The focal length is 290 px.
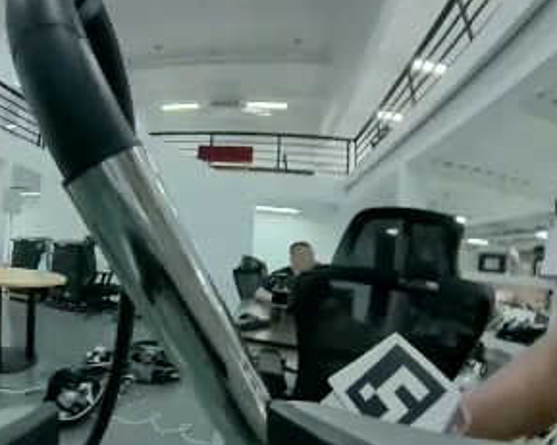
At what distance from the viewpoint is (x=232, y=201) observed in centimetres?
458.2

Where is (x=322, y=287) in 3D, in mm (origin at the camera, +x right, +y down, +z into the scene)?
(107, 150, 704)

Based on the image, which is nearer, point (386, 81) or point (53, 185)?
point (53, 185)

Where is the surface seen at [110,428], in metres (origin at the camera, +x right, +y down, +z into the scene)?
(-0.865, 1.183, 1.210)

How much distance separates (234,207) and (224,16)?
4140 millimetres

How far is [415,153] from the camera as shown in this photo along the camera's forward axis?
11.295 feet

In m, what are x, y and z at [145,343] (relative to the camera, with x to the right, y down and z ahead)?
(-1.240, 1.196, 2.482)

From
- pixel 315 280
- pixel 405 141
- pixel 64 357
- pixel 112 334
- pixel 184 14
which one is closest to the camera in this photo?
pixel 315 280

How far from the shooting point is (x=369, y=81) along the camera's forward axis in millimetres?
6257

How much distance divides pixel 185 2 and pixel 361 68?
3606 mm

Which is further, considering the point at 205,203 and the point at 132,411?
the point at 205,203

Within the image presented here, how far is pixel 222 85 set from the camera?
7.969 meters

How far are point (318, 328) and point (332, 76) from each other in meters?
8.137

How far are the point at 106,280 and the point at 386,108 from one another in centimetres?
539.8

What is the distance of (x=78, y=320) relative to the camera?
9.816 feet

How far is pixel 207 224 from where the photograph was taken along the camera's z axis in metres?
4.465

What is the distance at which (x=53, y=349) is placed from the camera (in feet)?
6.459

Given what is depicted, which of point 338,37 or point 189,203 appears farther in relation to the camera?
point 338,37

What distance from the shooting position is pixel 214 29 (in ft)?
19.390

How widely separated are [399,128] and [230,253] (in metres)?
2.831

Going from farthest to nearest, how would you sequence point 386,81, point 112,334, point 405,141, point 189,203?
point 386,81, point 189,203, point 405,141, point 112,334

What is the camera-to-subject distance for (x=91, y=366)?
66.40 inches

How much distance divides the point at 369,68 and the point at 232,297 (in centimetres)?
505.4
